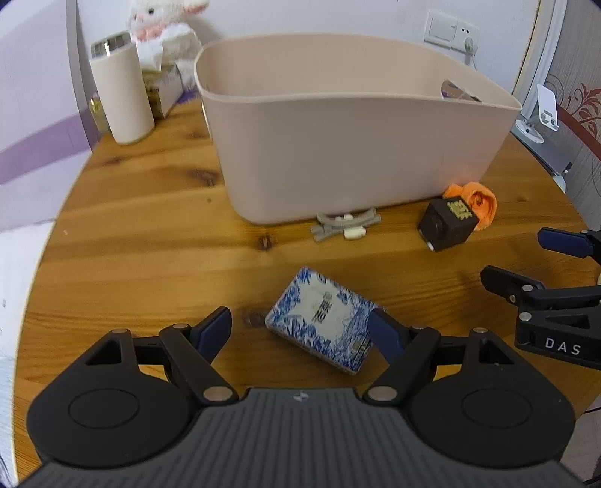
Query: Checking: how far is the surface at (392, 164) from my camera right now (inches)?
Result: Around 7.7 in
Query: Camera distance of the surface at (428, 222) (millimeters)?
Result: Around 221 mm
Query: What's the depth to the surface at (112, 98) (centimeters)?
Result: Around 25.9 cm
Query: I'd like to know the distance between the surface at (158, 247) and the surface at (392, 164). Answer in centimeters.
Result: Around 20.1 cm
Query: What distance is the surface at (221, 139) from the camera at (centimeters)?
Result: Around 16.1 cm
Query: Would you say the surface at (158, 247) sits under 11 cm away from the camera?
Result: No
